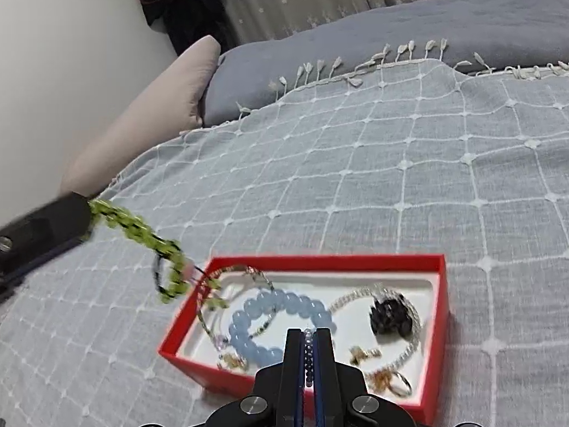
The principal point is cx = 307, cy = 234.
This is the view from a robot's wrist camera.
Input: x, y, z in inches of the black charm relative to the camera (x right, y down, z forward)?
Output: (1.7, 1.3, 6.9)
